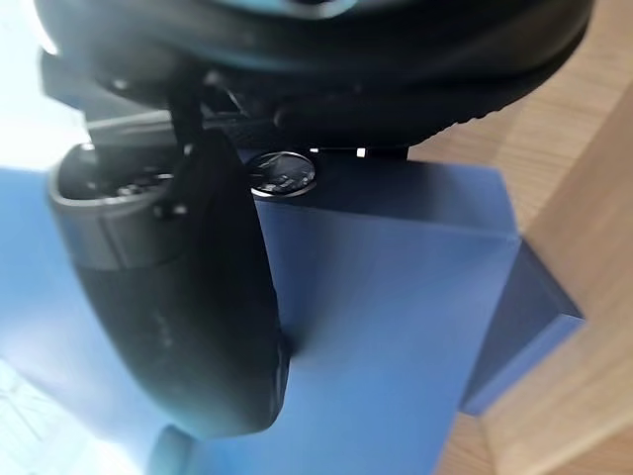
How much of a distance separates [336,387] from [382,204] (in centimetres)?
6.7

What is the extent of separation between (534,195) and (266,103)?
61.6 centimetres

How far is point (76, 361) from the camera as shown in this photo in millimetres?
143

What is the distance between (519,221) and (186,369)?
0.651m

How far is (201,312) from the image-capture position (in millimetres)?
47

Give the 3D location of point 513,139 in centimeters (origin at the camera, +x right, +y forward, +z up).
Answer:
(31.4, 49.0, 16.7)

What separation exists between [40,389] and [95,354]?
0.112 m

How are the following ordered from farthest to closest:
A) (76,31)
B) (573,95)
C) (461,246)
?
(573,95)
(461,246)
(76,31)

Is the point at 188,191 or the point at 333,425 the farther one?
the point at 333,425

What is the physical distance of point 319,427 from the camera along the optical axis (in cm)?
11.6

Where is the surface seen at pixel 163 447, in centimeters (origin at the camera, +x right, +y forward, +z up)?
(-7.6, 14.4, -9.9)

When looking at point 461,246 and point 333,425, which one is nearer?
point 461,246

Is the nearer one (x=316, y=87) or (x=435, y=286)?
(x=316, y=87)

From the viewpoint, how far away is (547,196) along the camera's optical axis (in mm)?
528

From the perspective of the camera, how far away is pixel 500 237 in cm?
6.6

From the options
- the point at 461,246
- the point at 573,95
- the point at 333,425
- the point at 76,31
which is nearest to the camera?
the point at 76,31

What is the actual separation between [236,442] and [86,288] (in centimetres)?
10.6

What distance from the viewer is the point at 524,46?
0.049 metres

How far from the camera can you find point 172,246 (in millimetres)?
41

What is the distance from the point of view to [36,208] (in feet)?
0.302

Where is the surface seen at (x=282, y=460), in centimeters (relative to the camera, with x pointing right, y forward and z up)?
(-1.7, 13.3, -9.8)

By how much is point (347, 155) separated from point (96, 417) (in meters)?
0.199

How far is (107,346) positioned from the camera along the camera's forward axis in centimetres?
12.2
